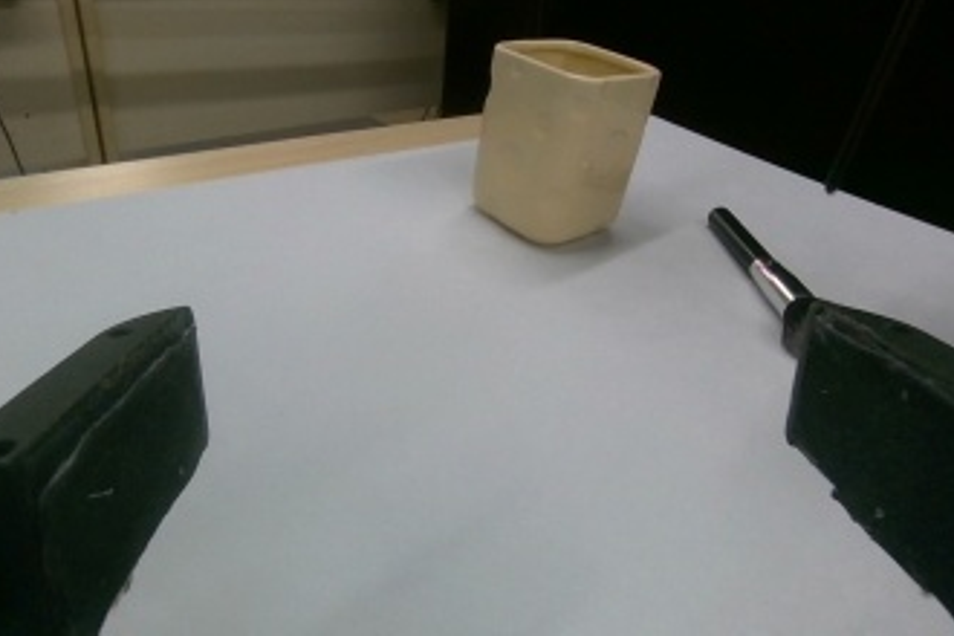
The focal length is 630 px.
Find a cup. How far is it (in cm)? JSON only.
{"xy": [570, 93], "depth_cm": 34.1}
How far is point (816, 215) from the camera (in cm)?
50.4
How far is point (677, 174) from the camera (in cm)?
54.1
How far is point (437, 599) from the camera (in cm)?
19.7
